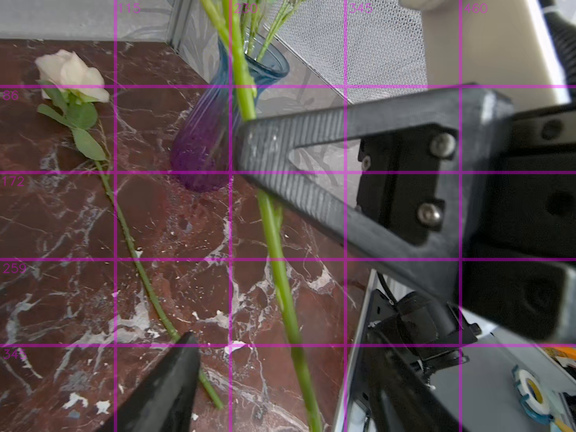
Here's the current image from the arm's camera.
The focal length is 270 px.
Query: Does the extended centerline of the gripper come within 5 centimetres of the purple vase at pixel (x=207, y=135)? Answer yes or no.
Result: No.
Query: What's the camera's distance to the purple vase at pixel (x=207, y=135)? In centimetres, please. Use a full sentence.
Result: The purple vase at pixel (x=207, y=135) has a depth from the camera of 38.1 centimetres.
